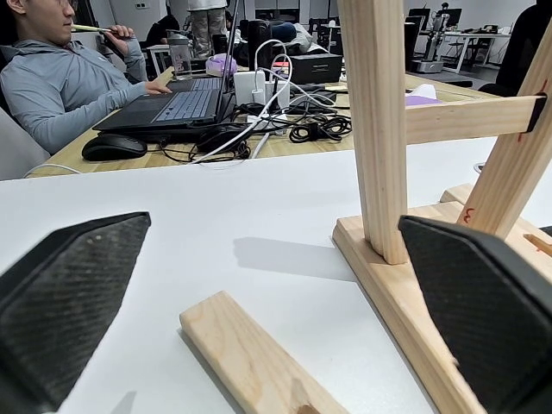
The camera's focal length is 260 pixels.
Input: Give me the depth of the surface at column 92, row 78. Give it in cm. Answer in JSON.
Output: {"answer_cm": 91.0}
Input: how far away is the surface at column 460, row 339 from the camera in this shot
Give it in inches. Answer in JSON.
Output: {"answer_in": 2.6}
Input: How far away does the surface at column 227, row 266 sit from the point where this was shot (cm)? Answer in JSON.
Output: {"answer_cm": 25.6}
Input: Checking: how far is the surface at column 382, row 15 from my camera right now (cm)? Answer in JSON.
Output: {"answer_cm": 13.1}
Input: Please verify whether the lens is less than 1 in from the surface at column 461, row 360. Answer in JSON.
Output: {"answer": false}
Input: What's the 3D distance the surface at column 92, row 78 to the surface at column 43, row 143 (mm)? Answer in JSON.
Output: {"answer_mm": 318}
